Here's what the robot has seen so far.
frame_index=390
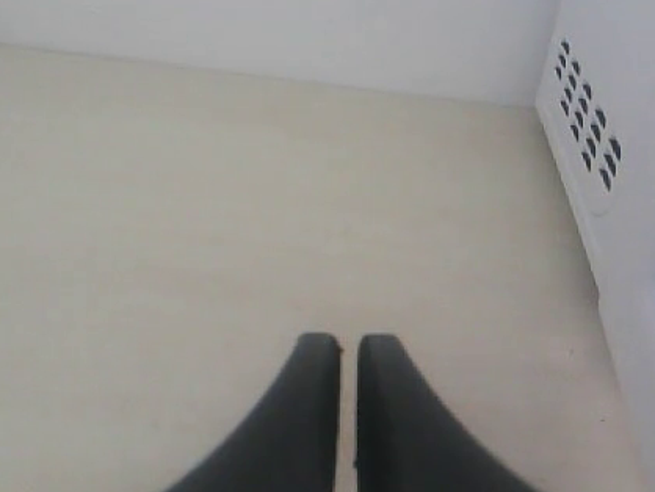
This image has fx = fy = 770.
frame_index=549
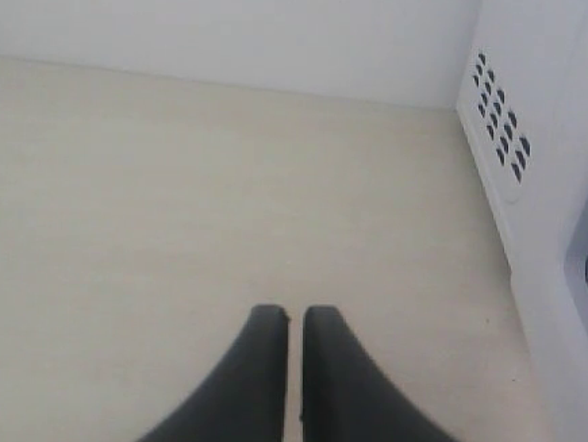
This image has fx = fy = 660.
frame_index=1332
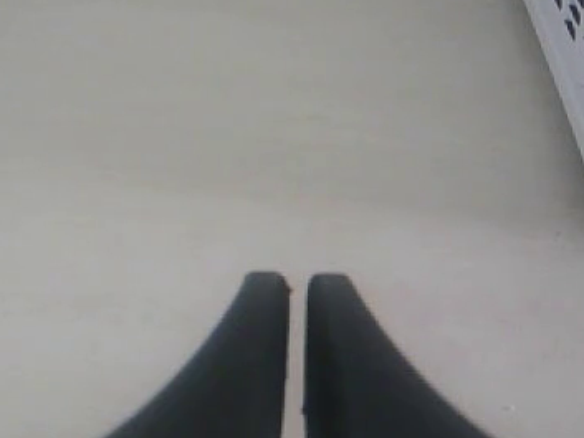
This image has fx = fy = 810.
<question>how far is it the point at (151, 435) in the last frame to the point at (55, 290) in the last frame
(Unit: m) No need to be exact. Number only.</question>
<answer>0.32</answer>
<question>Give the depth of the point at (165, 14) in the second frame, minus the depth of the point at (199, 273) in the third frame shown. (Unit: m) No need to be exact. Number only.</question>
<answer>0.25</answer>
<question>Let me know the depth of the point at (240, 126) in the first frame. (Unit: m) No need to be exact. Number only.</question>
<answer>0.61</answer>
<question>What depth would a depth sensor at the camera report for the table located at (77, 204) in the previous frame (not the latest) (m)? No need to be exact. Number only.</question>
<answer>0.49</answer>
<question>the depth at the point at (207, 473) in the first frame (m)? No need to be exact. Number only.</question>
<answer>0.08</answer>
